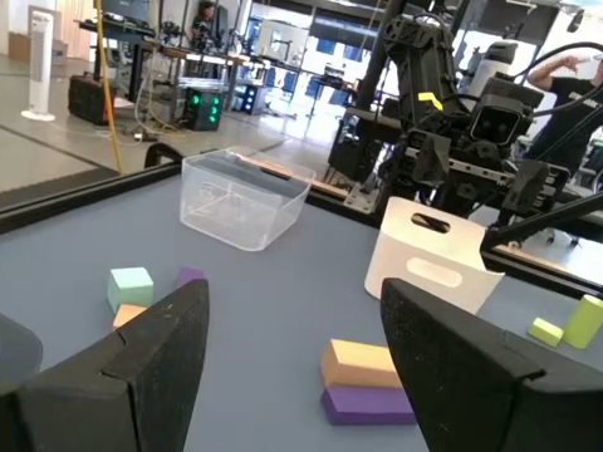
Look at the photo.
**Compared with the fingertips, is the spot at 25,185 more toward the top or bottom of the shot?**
The spot at 25,185 is closer to the top edge than the fingertips.

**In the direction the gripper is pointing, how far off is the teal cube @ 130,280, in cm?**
21.5 centimetres forward.

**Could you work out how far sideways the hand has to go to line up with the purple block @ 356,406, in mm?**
Roughly 62 millimetres to the right.

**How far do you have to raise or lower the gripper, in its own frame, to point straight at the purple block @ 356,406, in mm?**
The gripper should go 167 millimetres down.

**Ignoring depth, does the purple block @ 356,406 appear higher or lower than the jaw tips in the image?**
In the image, the purple block @ 356,406 appears lower than the jaw tips.

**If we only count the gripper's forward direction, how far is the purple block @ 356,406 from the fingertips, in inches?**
Roughly 5.4 inches ahead of the tips.

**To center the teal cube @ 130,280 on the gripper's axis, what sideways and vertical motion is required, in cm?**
Go 11.9 centimetres to the left and 10.4 centimetres down.

